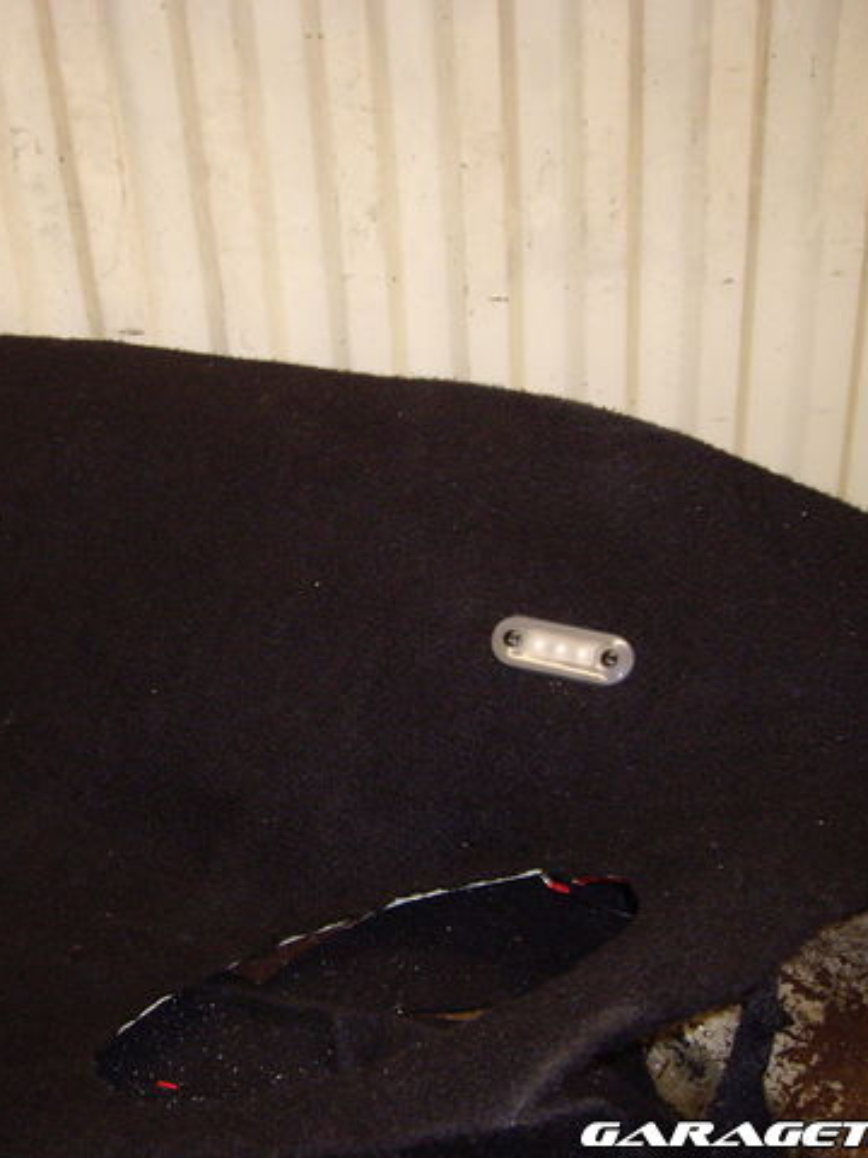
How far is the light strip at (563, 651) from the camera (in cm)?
94.7
